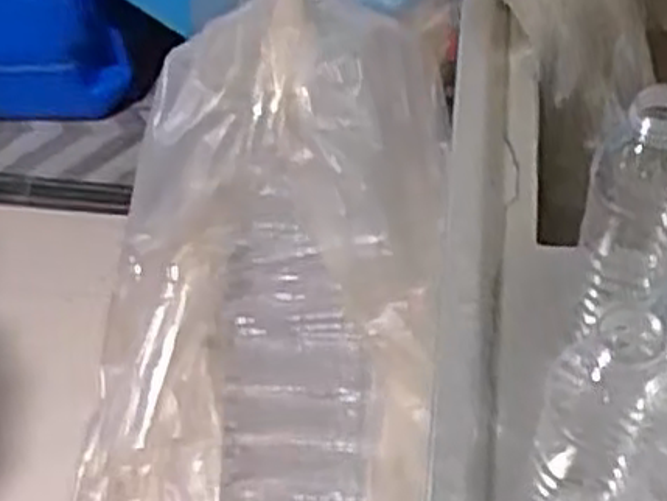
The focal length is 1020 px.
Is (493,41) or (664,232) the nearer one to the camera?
(664,232)

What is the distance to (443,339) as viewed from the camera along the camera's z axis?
0.644 metres

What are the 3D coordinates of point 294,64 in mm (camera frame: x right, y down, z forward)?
(-30, -149, 859)

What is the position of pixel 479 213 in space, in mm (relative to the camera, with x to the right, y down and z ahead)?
(104, -25, 732)

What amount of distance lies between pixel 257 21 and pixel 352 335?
276 mm

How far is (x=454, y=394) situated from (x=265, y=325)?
36.9cm

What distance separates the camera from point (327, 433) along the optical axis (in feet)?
3.425

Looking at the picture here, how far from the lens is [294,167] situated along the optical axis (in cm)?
87.1

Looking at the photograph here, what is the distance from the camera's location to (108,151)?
2227 mm

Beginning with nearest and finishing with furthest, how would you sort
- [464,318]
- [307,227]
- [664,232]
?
1. [664,232]
2. [464,318]
3. [307,227]

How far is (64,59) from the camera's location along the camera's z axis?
2113 millimetres

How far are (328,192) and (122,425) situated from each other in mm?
262

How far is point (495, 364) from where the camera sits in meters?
0.599

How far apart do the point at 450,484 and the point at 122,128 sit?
173.1 centimetres

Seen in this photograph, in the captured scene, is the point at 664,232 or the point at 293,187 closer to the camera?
the point at 664,232

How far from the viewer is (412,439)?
85.8 centimetres

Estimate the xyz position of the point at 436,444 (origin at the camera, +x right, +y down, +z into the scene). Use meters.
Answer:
(0.059, 0.111, 0.576)

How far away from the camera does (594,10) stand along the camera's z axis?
77.9 centimetres

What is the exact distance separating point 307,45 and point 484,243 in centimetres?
25.4

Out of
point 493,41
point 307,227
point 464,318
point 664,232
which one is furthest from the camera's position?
point 307,227

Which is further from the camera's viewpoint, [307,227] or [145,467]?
[307,227]

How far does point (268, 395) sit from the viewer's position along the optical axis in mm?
1032

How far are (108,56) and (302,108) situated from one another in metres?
1.309
